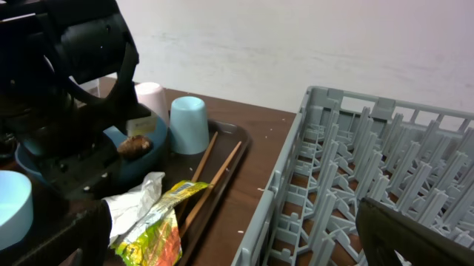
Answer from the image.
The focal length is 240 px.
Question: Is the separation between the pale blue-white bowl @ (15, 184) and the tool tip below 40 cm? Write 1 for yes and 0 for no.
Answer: 1

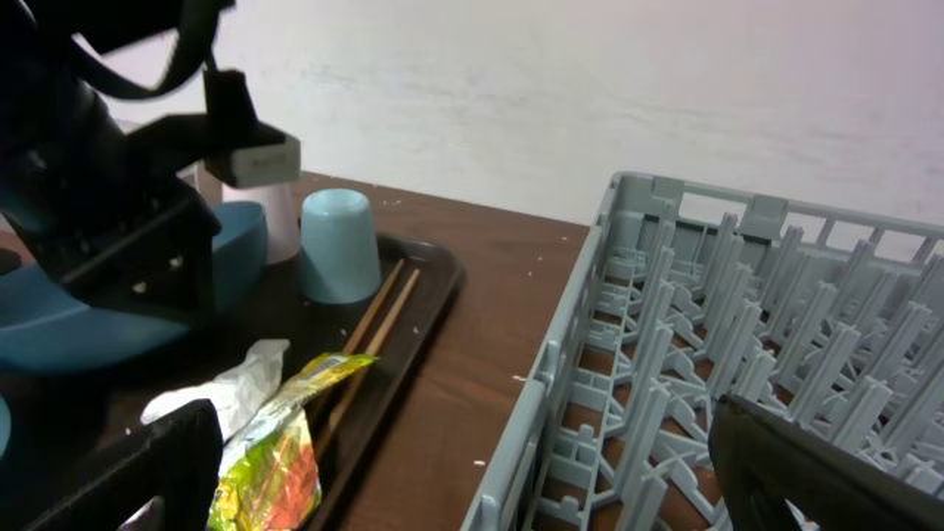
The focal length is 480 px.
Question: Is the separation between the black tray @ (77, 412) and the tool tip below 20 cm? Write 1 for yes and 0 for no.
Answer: 0

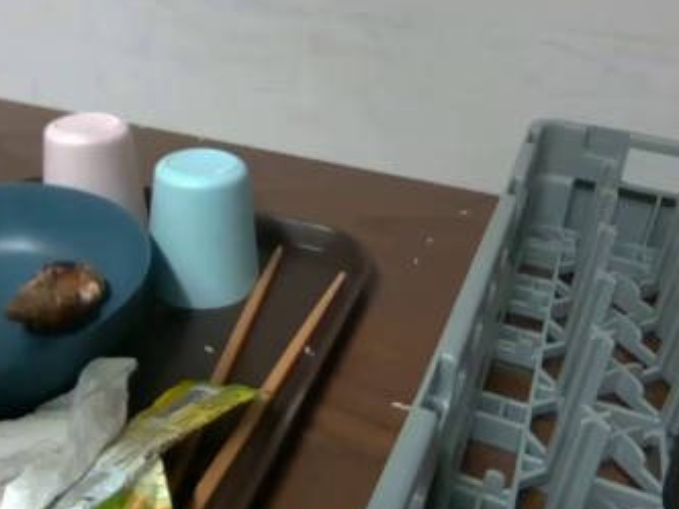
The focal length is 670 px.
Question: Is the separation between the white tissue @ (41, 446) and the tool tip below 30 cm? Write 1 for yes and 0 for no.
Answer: 1

